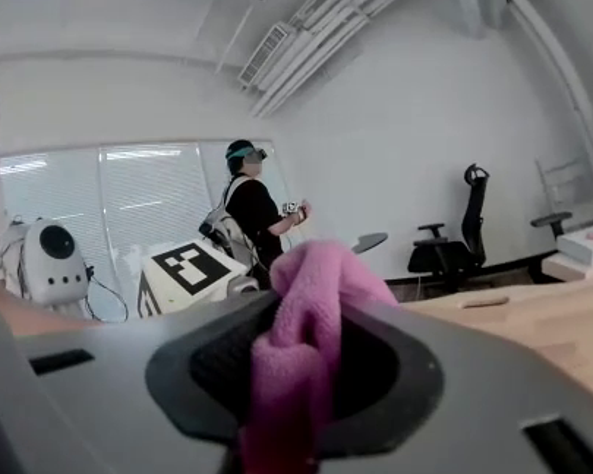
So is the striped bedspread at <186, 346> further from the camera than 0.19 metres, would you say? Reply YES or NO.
I can't spot any striped bedspread.
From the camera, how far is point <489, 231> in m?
It's roughly 1.5 metres from the lens.
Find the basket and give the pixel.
This photo doesn't show any basket.
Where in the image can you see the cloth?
<296, 370>
